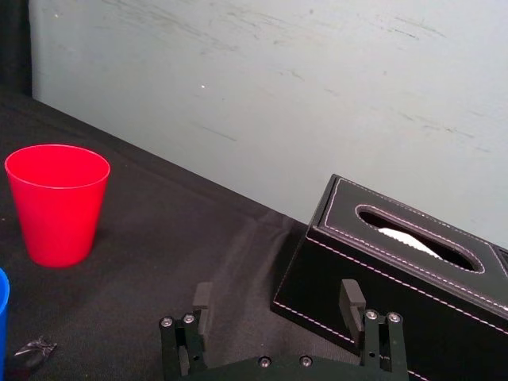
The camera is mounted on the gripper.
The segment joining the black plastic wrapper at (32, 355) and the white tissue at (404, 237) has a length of 29.1 cm.
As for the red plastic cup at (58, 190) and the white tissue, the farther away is the white tissue.
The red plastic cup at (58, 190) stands 8.3 cm high.
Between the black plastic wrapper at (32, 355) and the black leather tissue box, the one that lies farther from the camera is the black leather tissue box.
